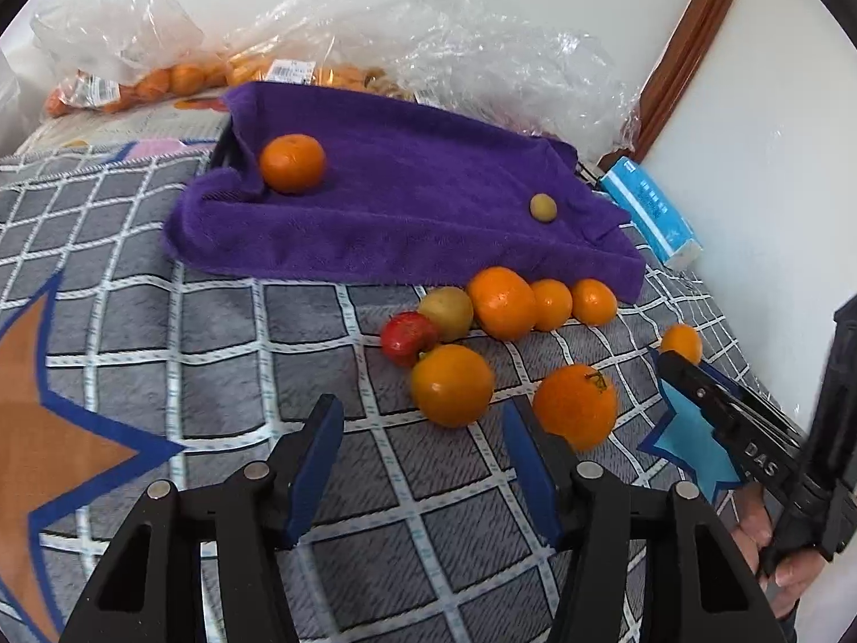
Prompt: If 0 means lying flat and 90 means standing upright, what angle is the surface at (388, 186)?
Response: approx. 2 deg

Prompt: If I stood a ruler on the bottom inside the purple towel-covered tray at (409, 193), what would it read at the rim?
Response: approx. 3.3 centimetres

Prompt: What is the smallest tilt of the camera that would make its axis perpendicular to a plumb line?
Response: approx. 45 deg

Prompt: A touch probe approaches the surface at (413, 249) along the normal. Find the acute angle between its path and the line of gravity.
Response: approx. 72 deg

